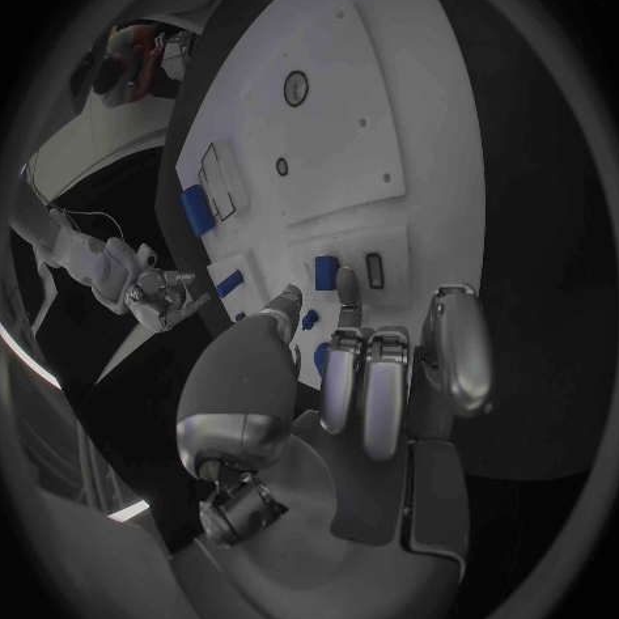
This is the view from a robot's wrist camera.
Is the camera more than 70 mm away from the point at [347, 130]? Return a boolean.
true
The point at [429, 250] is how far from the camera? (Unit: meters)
0.102 m
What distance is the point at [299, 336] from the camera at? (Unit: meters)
0.255 m
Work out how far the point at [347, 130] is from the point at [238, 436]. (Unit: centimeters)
13.5 cm
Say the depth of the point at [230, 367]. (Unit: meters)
0.058 m
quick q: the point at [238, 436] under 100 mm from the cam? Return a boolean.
true
